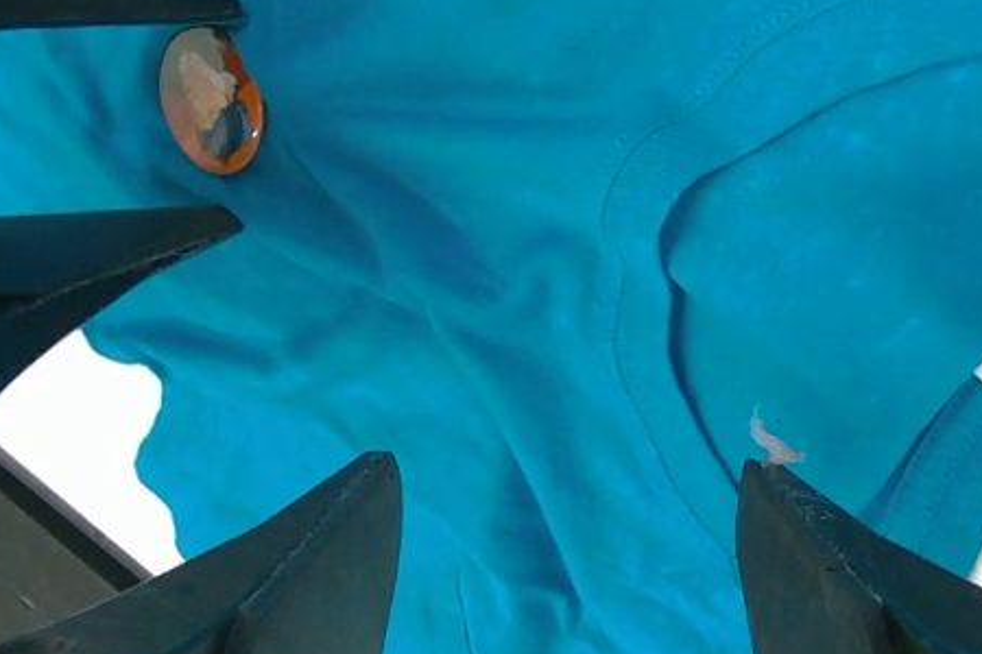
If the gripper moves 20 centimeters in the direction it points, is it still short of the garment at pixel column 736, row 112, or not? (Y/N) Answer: N
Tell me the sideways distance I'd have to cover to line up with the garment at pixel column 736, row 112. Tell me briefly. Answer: Something like 3.5 centimeters right.
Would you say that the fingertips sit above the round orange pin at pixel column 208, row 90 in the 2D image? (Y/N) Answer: N.
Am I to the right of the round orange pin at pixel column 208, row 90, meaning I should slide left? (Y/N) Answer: Y
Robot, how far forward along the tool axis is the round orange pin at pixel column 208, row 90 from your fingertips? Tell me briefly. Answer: It's 16.1 centimeters.
